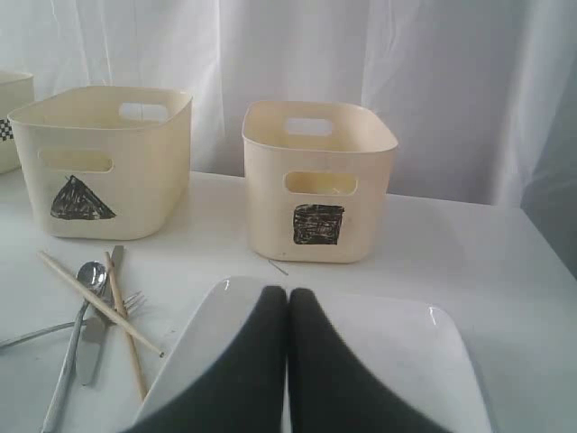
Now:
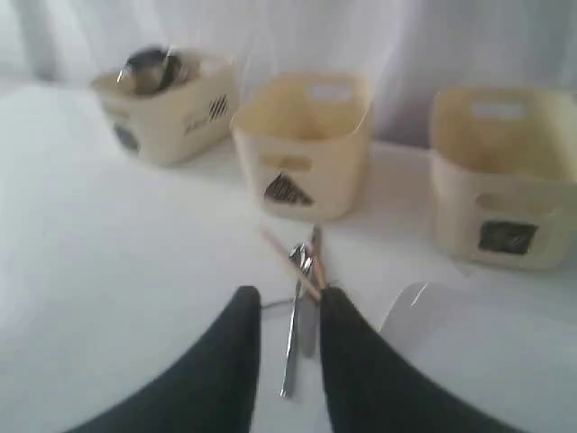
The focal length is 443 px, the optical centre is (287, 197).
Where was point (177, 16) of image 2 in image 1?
out of view
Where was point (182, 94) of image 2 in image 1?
out of view
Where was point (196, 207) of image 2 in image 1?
out of view
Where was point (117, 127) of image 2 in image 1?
out of view
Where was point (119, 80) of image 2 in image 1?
out of view
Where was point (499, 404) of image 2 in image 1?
hidden
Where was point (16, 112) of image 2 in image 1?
out of view
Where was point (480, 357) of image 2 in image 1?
hidden
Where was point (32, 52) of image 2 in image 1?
out of view
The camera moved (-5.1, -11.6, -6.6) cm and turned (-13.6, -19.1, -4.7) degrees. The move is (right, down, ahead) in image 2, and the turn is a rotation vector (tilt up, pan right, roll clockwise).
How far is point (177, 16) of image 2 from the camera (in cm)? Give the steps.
Match in image 1: out of view, so can't triangulate
Depth by eye ≈ 98.1 cm
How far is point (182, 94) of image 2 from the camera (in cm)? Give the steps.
Match in image 1: out of view, so can't triangulate
Depth by eye ≈ 74.3 cm
